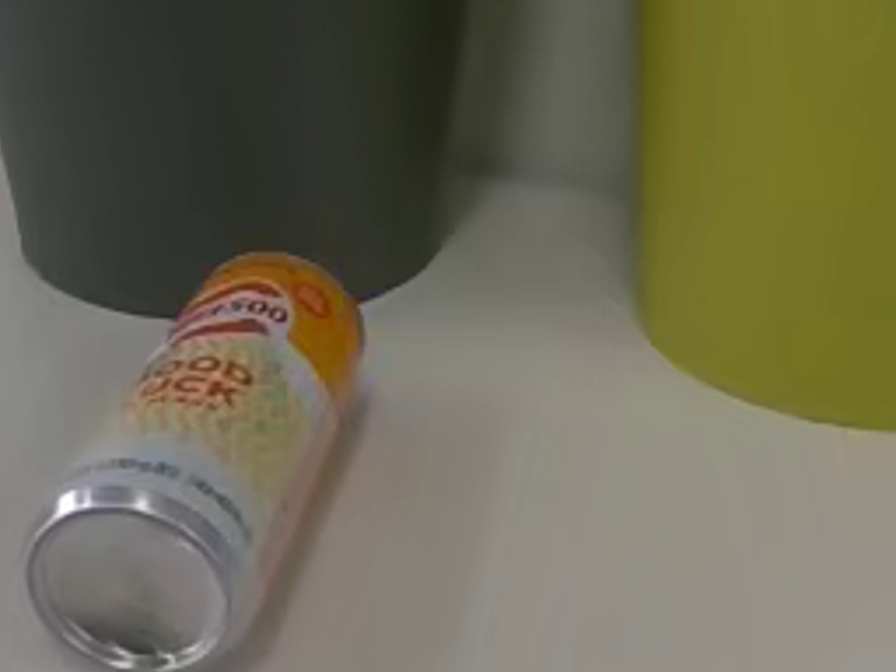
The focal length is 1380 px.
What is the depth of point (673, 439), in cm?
42.8
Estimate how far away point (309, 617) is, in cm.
34.0
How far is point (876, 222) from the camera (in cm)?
40.2
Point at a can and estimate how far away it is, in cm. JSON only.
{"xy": [190, 505], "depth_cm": 29.6}
